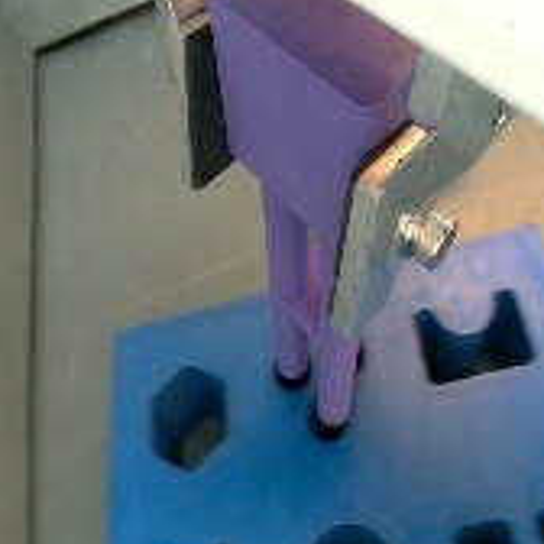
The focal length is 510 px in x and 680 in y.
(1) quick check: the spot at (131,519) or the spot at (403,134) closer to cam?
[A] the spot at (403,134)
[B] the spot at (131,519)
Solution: A
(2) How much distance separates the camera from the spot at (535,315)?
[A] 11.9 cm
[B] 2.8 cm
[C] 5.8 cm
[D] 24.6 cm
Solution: D
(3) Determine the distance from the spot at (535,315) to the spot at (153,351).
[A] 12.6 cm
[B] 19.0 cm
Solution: B
